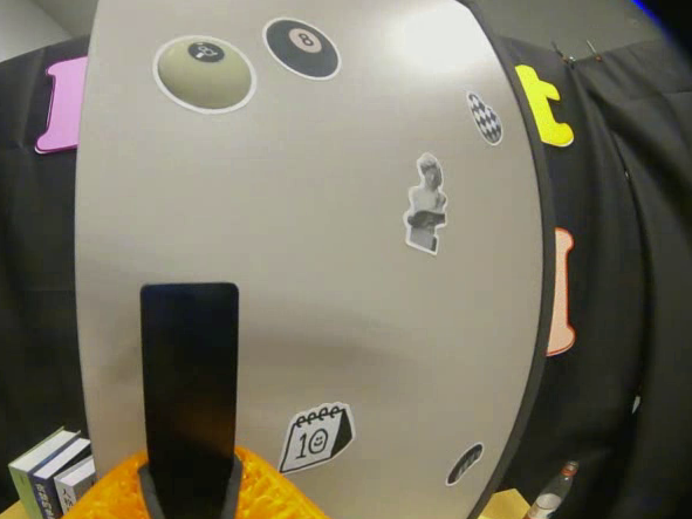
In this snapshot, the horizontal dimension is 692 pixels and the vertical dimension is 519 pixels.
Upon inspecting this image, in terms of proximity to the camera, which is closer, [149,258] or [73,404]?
[149,258]

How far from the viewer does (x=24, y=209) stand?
0.586m

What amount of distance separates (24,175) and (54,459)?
2.335ft

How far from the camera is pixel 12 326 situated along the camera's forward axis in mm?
565

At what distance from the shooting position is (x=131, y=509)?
0.072m

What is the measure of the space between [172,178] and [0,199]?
81.5 centimetres

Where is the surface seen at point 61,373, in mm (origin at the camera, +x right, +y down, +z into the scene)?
(-552, 261, 577)

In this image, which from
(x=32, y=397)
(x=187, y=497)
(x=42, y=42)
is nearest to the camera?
(x=187, y=497)

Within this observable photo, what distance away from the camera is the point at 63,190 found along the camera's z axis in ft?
1.979

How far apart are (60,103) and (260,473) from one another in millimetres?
905

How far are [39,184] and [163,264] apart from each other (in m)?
0.749

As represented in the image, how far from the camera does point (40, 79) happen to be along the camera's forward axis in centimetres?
60.6

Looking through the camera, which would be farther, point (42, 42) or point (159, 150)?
point (42, 42)

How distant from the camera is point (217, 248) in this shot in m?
0.138

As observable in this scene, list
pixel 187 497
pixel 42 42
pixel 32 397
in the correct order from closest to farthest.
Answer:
pixel 187 497 < pixel 32 397 < pixel 42 42

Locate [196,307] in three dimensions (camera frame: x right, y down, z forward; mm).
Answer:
(-44, 16, 107)

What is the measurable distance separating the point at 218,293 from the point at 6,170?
2.854 ft

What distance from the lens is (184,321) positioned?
10.4 centimetres

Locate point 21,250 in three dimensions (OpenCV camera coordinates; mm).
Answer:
(-650, -41, 581)

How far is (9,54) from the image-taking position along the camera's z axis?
0.777m

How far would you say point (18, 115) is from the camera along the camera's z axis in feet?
1.949
